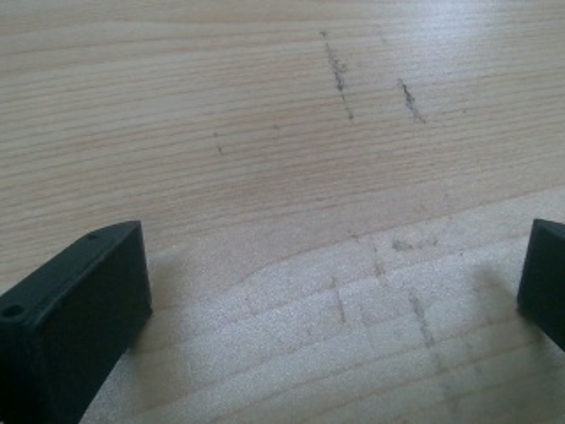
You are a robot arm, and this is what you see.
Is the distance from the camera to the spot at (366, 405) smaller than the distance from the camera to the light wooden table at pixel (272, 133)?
Yes
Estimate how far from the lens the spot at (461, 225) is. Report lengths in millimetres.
104 mm
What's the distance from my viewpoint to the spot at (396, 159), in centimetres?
11.4 cm
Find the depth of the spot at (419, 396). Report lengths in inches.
3.4 in
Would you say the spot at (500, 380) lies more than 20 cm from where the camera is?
No
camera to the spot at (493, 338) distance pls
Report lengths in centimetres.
9.1 cm
